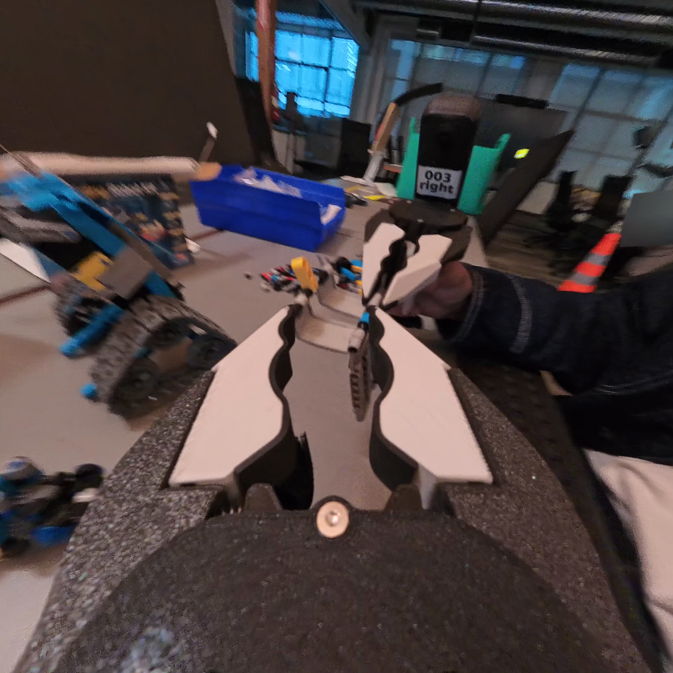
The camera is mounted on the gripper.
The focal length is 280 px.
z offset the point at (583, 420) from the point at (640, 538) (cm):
11
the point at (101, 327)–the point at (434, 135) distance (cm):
35
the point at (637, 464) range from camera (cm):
27
